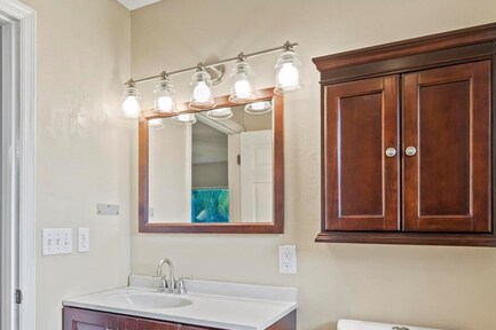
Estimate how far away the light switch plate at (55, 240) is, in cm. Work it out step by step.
Endpoints: (41, 241), (72, 241)
True span ~ 14.5 cm
Span in the image = 72 - 41 = 31 px
Focal length ~ 400 px
Distance = focal length * true span / span in the image = 400 * 14.5 / 31 = 187.1 cm
